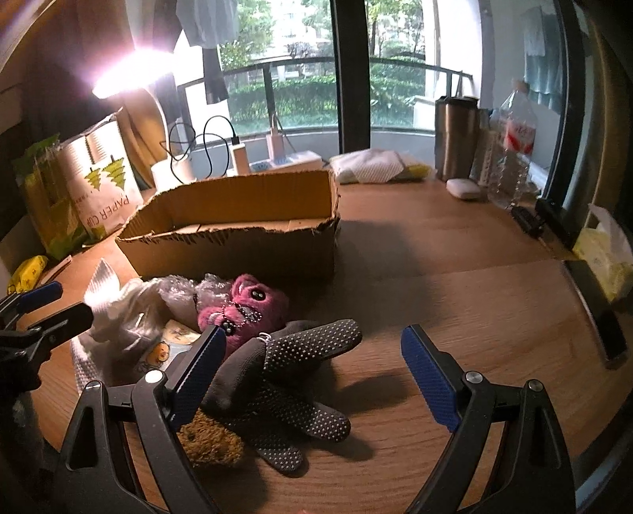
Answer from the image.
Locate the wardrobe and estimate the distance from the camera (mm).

I can't tell, because I don't see any wardrobe.

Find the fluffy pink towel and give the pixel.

I can't see the fluffy pink towel here.

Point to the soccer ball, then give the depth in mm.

This photo doesn't show any soccer ball.

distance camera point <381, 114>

The camera is 1741 millimeters from point <381, 114>.

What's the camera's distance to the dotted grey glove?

Roughly 154 millimeters from the viewpoint.

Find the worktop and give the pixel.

<454, 316>

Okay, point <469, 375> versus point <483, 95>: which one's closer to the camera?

Point <469, 375> is nearer.

